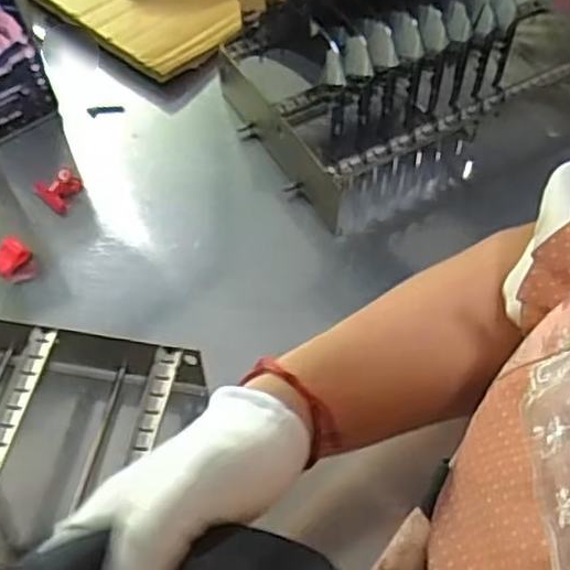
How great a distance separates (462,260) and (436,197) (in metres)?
0.29

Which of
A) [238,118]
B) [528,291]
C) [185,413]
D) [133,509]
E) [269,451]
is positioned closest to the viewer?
[133,509]

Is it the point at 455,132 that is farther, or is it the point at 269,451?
the point at 455,132

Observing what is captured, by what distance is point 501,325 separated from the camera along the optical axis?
1.290 ft

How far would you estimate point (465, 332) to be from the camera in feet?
1.28

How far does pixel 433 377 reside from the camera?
1.253 feet

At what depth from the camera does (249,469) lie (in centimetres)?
29.1

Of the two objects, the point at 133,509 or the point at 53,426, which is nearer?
the point at 133,509

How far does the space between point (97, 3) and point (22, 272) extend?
1.047 feet

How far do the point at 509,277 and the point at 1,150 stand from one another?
1.680 feet

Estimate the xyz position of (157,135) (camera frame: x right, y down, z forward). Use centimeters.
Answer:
(-12.2, -14.3, 70.7)

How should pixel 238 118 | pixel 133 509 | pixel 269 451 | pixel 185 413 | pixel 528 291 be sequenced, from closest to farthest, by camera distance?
pixel 133 509 < pixel 269 451 < pixel 528 291 < pixel 185 413 < pixel 238 118

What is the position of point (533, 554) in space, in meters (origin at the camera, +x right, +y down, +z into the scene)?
(0.086, 0.094, 0.256)

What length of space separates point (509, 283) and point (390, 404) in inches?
3.52

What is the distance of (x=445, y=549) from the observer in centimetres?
31.2

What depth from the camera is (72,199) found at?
2.159 feet

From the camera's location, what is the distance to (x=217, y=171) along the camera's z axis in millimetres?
687

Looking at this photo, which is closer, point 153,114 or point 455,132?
point 455,132

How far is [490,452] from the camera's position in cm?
30.1

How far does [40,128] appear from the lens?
0.70 m

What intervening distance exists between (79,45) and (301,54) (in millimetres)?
243

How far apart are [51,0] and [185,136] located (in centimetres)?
21.0

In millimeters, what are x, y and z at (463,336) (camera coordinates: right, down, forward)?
(95, 27, 389)
